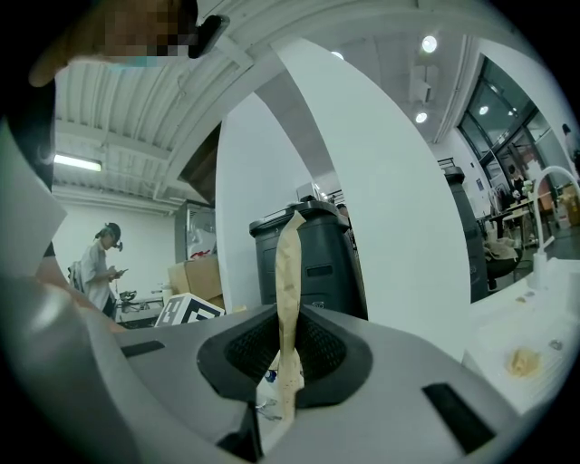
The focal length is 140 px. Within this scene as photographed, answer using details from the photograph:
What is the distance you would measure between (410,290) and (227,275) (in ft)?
2.836

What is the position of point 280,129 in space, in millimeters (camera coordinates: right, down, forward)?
(-198, -2125, 2345)

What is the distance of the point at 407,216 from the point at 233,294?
904 mm

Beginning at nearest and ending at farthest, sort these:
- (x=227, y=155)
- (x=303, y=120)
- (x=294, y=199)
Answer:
(x=227, y=155) → (x=294, y=199) → (x=303, y=120)

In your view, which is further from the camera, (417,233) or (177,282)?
(177,282)

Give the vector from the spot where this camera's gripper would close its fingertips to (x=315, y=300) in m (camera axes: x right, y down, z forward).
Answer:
(0.124, 0.249, 0.480)

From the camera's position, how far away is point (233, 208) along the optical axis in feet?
3.102

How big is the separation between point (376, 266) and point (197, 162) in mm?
2431

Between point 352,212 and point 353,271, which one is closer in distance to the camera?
point 352,212

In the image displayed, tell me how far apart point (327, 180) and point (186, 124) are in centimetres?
572.2

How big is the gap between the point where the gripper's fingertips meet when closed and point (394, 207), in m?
0.238

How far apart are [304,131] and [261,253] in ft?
16.714

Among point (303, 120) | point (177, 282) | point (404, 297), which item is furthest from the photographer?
point (303, 120)

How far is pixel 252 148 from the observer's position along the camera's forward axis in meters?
1.333

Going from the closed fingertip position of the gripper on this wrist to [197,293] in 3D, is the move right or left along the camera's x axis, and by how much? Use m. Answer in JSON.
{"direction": "left", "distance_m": 0.550}

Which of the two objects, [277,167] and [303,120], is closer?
[277,167]

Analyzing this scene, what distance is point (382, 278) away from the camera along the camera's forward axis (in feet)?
0.674

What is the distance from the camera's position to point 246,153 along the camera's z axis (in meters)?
1.213

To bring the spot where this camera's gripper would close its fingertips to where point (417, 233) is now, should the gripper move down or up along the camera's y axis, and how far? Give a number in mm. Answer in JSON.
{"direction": "up", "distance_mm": 55}

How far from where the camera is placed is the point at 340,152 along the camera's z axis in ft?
0.869

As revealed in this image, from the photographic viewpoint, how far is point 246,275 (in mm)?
912

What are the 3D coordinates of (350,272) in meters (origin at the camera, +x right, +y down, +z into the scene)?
(0.277, 0.174, 0.591)

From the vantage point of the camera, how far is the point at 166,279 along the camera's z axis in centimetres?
225.6

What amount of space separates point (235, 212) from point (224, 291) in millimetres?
553

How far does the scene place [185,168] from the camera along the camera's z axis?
1709mm

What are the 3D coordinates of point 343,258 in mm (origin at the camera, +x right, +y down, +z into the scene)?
(241, 110, 597)

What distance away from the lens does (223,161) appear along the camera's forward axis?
949 millimetres
